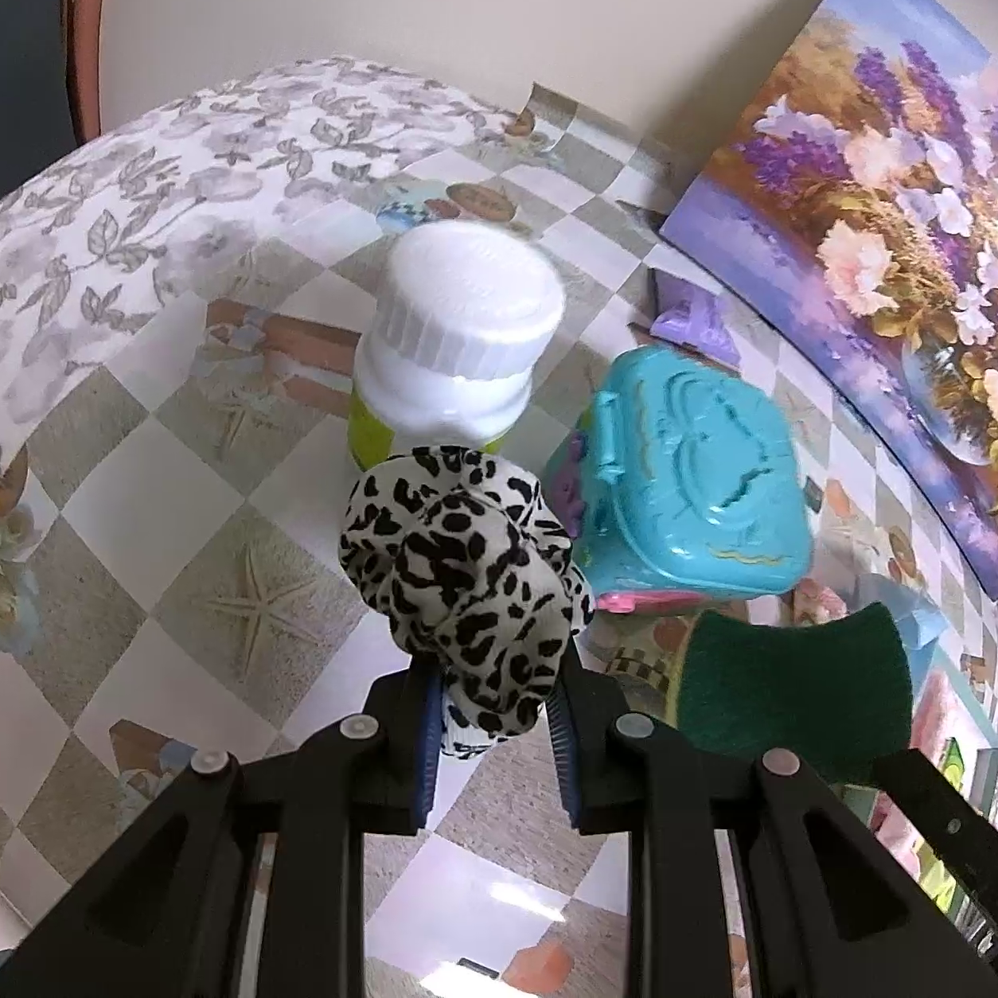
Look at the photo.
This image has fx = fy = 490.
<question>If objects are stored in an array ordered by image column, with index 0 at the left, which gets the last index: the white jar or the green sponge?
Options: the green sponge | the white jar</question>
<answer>the green sponge</answer>
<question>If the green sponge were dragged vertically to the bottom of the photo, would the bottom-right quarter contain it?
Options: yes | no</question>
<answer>yes</answer>
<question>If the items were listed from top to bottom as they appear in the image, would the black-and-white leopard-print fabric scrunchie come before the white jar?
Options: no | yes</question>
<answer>no</answer>
